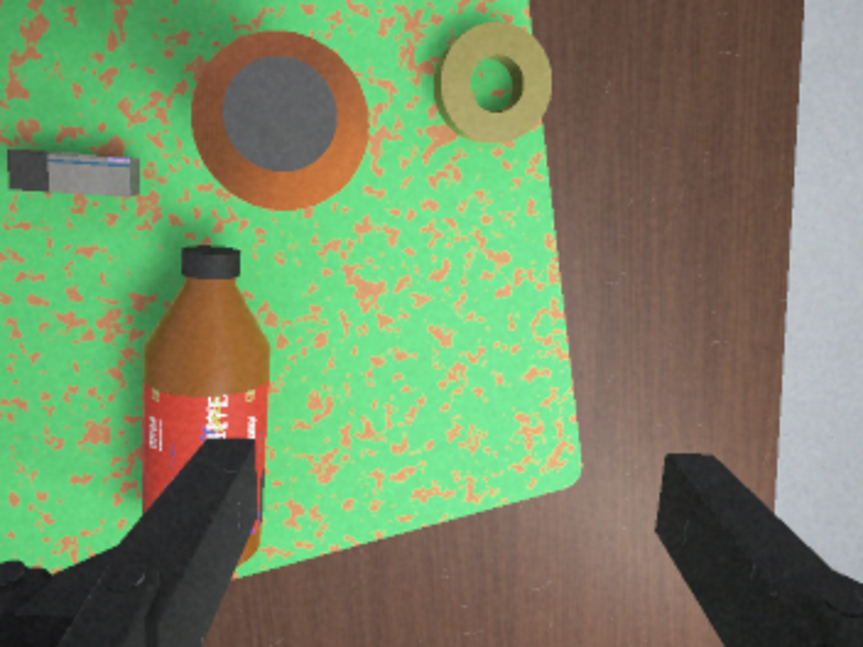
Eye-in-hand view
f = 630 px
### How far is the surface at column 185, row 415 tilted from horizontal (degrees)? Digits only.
13

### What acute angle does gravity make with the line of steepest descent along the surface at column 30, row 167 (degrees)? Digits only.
90

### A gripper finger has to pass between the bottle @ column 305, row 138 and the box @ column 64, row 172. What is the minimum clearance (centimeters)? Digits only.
4.9

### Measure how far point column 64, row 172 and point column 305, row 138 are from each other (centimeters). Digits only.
21.4

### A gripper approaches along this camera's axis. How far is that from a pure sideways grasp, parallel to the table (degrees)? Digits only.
70

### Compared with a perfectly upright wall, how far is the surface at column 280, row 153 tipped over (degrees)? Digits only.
90

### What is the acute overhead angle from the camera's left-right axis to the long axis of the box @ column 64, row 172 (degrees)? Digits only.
5

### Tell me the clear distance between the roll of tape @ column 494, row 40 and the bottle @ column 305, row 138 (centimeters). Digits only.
5.9

